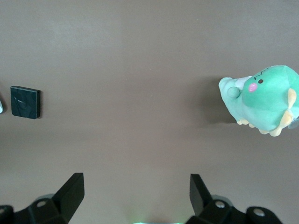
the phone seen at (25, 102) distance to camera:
49.9cm
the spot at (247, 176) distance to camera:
56.1cm
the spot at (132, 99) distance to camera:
50.3cm
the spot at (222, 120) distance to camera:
51.1cm
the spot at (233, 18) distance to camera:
43.6cm
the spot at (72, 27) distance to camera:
45.4cm
